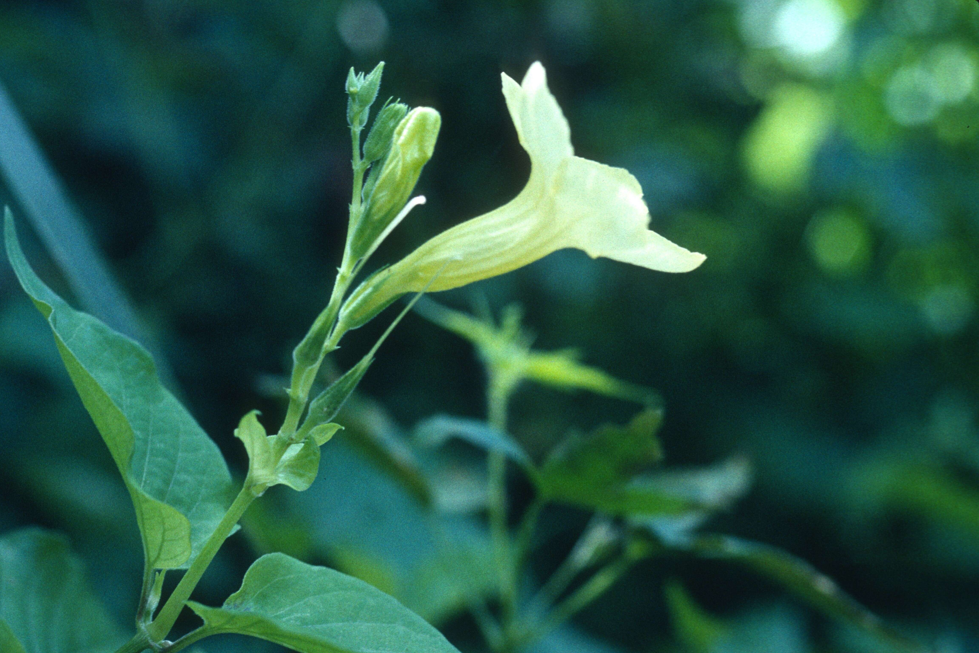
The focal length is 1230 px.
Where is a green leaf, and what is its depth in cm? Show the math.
Location: (138, 427)
Endpoints: (9, 213), (206, 539)
Apparent size = √((206 - 9)² + (539 - 213)²) = 381 px
Actual size ≈ 4.3 cm
Distance = focal length · actual size / apparent size = 1230 · 4.3 / 381 = 13.9 cm
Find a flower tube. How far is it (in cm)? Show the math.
Location: (534, 218)
Endpoints: (344, 306), (632, 177)
Apparent size = √((632 - 344)² + (306 - 177)²) = 316 px
Actual size ≈ 3.5 cm
Distance = focal length · actual size / apparent size = 1230 · 3.5 / 316 = 13.6 cm
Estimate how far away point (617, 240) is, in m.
0.136
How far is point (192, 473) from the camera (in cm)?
14.1
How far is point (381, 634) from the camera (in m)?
0.125
